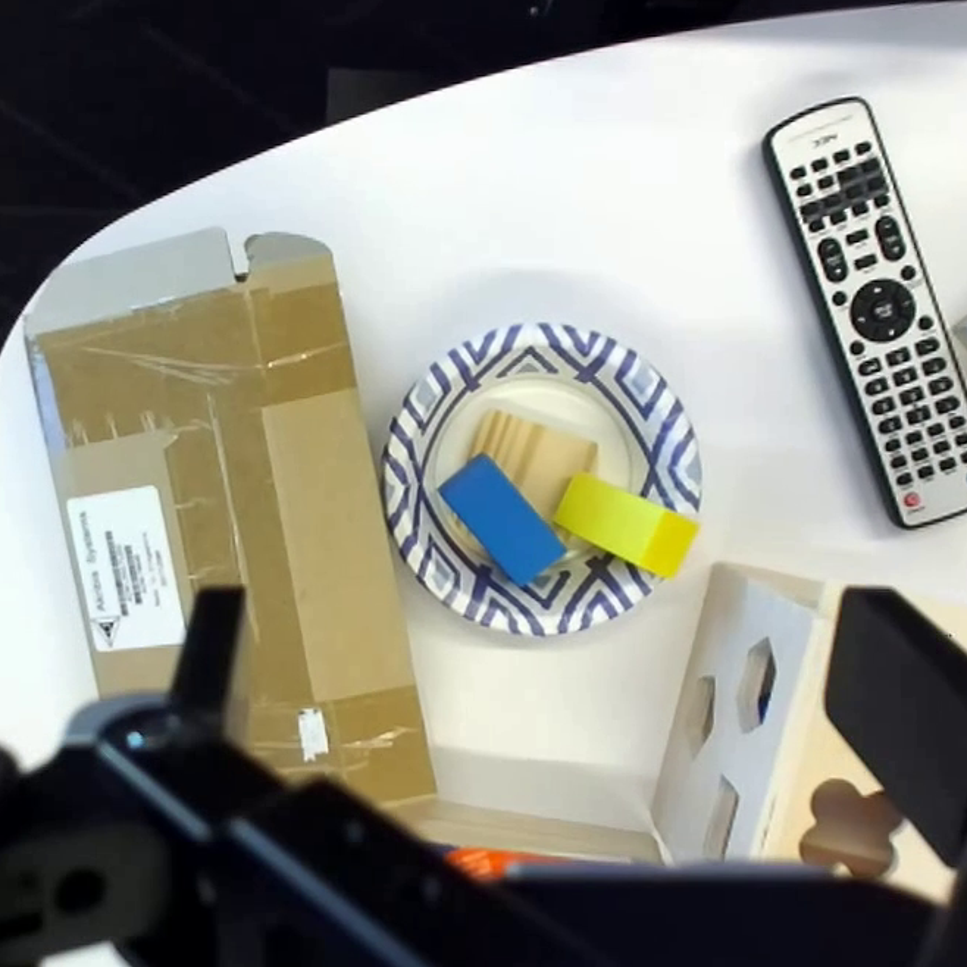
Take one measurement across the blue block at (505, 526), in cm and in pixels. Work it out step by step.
True span ≈ 6.3 cm
Opposite edges: (459, 471), (542, 570)
Apparent span = √((542 − 459)² + (570 − 471)²) = 129 px
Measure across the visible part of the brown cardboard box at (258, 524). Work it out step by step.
True span ≈ 15.3 cm
Opposite edges: (77, 561), (378, 500)
Apparent span = √((378 − 77)² + (561 − 500)²) = 307 px
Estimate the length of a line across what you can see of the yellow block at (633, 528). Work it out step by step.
True span ≈ 6.5 cm
Opposite edges: (563, 497), (686, 553)
Apparent span = √((686 − 563)² + (553 − 497)²) = 135 px
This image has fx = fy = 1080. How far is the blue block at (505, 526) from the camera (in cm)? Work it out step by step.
Distance from the camera = focal length × true span ÷ apparent span = 1080 × 6.3 ÷ 129 = 52.7 cm
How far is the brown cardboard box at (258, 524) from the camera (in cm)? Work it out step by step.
Distance from the camera = focal length × true span ÷ apparent span = 1080 × 15.3 ÷ 307 = 53.8 cm
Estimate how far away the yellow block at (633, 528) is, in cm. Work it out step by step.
Distance from the camera = focal length × true span ÷ apparent span = 1080 × 6.5 ÷ 135 = 52.0 cm
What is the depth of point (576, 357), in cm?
52.0
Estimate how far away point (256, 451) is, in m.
0.497
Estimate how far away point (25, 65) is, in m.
1.345
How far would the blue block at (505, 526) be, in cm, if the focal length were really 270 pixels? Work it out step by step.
Distance from the camera = focal length × true span ÷ apparent span = 270 × 6.3 ÷ 129 = 13.2 cm
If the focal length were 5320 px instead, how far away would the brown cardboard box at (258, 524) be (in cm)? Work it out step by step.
Distance from the camera = focal length × true span ÷ apparent span = 5320 × 15.3 ÷ 307 = 265.1 cm
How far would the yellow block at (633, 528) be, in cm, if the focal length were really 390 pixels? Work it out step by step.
Distance from the camera = focal length × true span ÷ apparent span = 390 × 6.5 ÷ 135 = 18.8 cm
